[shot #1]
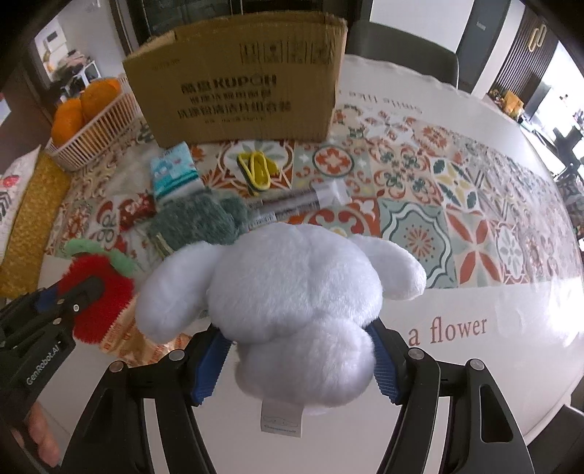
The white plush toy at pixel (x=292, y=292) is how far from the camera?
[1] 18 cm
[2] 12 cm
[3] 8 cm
3
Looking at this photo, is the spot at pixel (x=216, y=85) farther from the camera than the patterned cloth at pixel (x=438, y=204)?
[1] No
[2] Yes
1
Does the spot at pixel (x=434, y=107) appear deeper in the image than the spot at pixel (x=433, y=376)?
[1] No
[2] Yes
2
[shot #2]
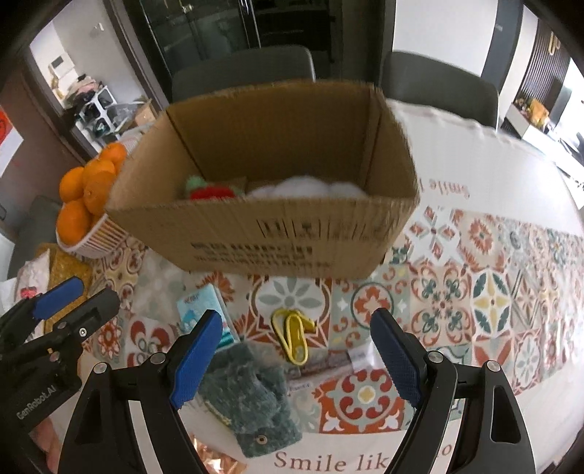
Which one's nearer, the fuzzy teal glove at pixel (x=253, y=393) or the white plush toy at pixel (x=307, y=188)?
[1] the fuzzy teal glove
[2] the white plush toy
1
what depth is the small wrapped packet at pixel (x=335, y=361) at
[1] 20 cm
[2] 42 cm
1
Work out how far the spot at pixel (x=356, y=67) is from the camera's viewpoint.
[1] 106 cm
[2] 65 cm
1
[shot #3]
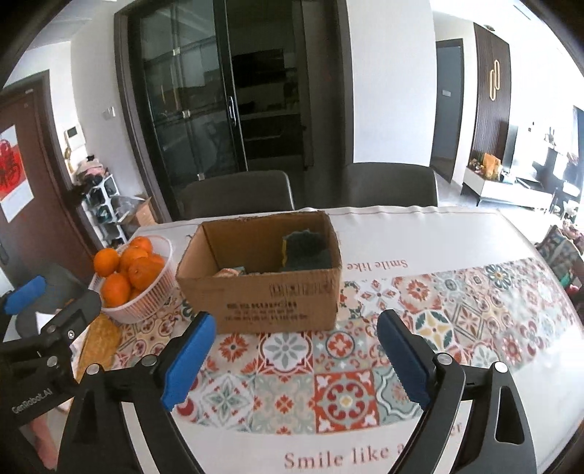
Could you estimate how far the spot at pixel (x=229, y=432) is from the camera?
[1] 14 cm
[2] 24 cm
2
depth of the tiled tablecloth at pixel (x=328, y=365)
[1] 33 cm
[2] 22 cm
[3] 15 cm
1
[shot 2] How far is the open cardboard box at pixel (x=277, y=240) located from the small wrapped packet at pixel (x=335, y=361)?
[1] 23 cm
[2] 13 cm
2
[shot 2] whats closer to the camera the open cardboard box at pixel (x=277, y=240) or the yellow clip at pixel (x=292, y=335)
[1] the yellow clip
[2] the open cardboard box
2
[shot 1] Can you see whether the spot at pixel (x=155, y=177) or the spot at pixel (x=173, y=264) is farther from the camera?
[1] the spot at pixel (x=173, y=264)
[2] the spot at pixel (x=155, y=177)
2
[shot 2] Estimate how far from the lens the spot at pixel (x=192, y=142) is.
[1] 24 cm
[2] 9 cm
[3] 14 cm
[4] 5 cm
1
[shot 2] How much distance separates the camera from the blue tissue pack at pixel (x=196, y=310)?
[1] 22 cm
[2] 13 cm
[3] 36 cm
1
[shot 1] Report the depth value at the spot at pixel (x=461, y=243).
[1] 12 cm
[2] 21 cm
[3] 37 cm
2
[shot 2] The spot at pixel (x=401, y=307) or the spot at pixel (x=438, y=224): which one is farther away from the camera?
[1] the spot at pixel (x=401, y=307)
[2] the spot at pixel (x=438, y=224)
2
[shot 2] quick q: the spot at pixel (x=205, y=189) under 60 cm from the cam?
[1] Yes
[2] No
1
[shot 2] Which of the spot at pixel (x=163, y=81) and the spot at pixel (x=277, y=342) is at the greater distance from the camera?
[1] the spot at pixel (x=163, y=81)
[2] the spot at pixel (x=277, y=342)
1
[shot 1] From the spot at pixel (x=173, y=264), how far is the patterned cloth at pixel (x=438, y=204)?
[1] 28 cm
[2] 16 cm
1
